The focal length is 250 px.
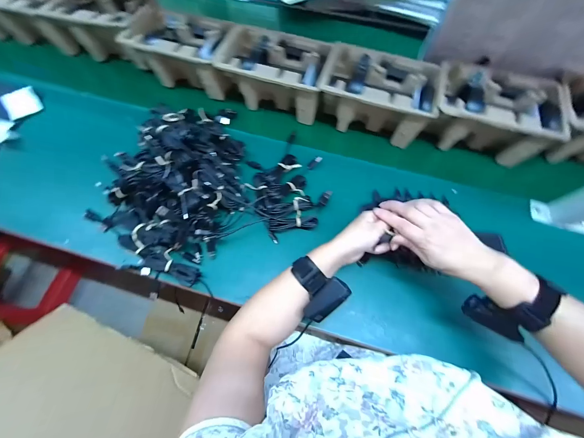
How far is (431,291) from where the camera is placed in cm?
42.4

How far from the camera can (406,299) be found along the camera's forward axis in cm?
42.6

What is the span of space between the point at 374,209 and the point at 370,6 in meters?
0.662

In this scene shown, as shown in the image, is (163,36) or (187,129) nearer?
(187,129)

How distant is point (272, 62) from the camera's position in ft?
1.801

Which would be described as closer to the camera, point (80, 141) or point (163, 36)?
point (163, 36)

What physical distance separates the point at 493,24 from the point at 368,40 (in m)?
0.344

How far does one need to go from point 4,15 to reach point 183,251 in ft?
2.645

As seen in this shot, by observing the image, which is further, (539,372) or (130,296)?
(130,296)

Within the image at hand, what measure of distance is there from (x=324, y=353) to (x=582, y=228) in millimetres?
537

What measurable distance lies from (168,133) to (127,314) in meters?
1.042

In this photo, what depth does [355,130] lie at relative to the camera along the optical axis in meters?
0.601

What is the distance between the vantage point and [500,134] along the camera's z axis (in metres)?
0.479

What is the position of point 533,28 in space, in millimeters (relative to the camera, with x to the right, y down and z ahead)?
(473, -373, 481)

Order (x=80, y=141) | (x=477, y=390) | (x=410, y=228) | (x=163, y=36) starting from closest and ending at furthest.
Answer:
1. (x=477, y=390)
2. (x=410, y=228)
3. (x=163, y=36)
4. (x=80, y=141)

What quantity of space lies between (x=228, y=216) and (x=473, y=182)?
0.570 m

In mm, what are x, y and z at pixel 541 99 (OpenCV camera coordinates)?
(464, -222, 456)

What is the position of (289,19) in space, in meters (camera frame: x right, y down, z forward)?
(-0.009, -0.609, 0.751)

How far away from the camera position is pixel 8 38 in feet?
2.160

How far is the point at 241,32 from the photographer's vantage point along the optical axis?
1.756 feet

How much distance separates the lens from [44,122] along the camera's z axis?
22.99 inches

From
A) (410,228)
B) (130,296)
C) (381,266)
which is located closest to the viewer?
(410,228)

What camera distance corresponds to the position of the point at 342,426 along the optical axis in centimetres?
20.7
